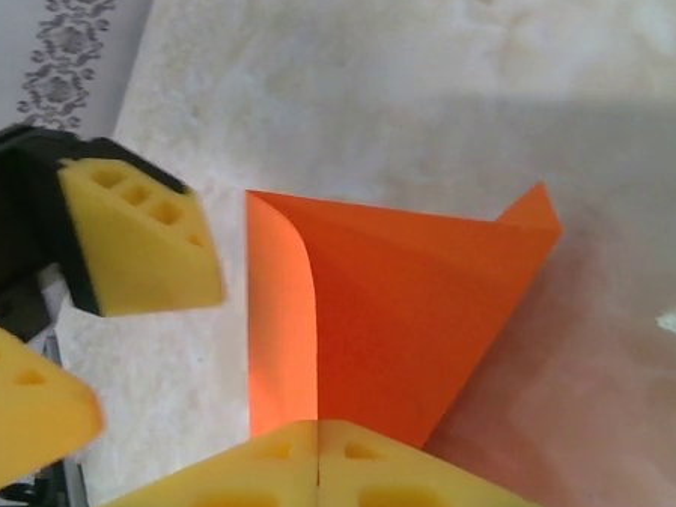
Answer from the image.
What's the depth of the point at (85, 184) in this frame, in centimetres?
17.1 cm.
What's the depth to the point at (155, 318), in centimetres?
40.5 cm.
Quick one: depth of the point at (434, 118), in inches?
8.2 in.
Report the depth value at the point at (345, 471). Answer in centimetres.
7.5 cm.
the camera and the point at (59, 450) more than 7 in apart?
No.
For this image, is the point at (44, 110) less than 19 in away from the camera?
No.
